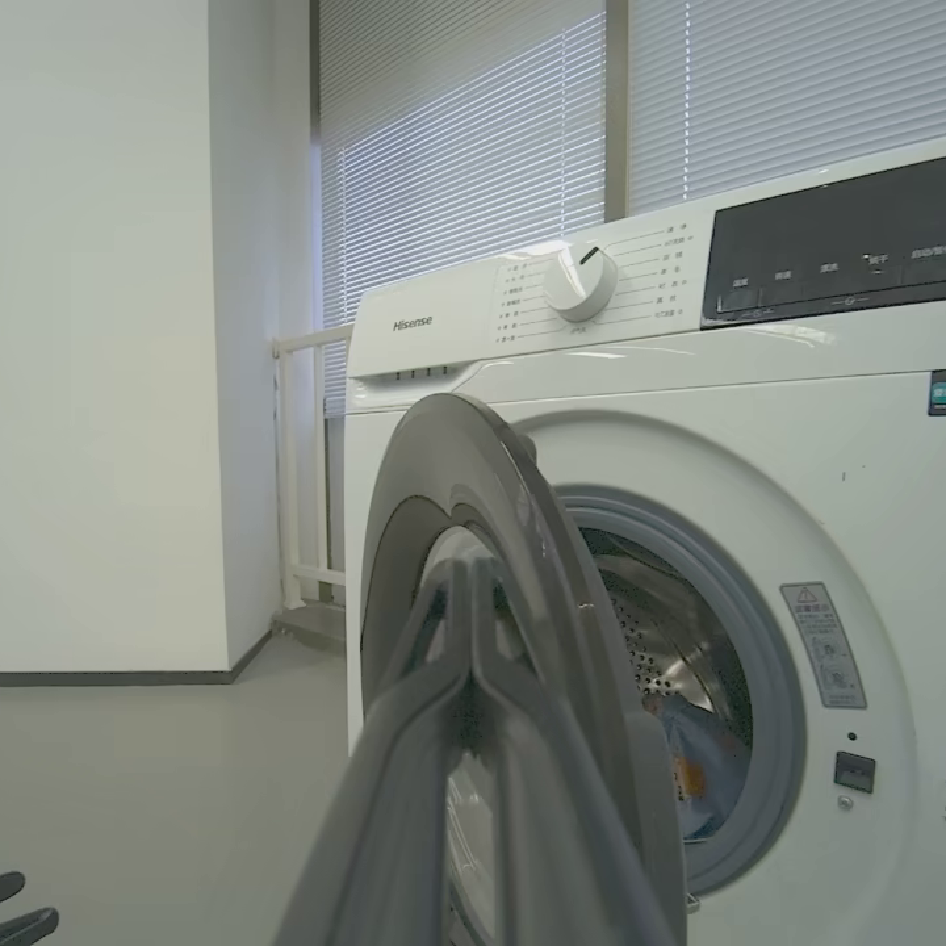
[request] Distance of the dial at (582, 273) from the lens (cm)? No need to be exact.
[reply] ~42 cm
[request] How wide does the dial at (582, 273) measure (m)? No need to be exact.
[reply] ~0.05 m
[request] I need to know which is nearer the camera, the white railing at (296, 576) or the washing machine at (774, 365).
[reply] the washing machine
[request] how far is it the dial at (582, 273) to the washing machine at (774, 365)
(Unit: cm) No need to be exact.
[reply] ~13 cm
